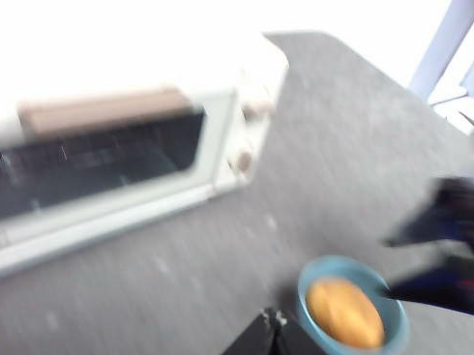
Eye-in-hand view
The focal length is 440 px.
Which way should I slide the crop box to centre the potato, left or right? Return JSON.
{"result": "right"}
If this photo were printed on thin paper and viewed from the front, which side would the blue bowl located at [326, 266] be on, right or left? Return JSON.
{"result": "right"}
